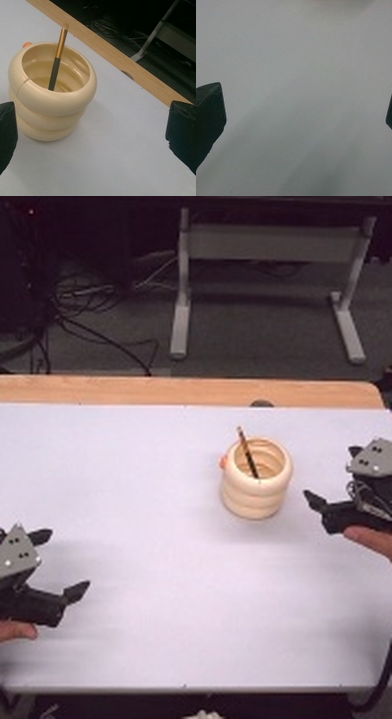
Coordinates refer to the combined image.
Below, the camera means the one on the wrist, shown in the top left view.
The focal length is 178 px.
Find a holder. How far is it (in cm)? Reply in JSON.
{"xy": [52, 98], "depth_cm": 17.7}
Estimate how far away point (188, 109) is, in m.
0.082
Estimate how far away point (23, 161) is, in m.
0.224
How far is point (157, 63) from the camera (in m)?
1.750
